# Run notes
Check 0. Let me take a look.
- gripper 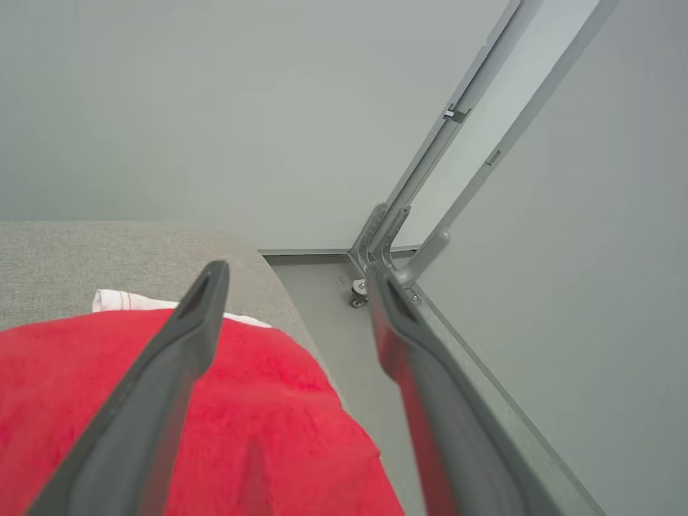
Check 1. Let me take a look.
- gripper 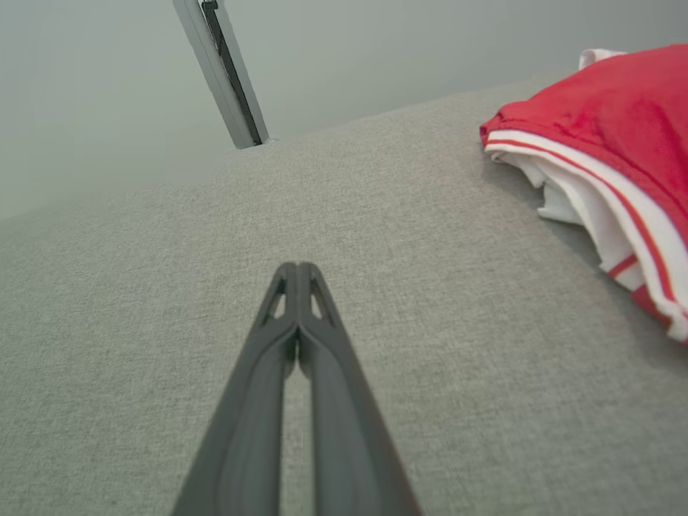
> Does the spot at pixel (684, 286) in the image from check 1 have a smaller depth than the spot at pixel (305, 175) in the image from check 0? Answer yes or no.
yes
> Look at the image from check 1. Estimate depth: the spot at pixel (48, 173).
approximately 63.4 centimeters
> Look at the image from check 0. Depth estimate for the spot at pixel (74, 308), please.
approximately 24.2 centimeters
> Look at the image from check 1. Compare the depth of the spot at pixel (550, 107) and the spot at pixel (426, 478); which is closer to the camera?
the spot at pixel (426, 478)
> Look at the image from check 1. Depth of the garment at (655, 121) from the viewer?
approximately 17.2 centimeters
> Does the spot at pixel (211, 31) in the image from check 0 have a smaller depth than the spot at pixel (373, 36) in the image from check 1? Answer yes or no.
yes
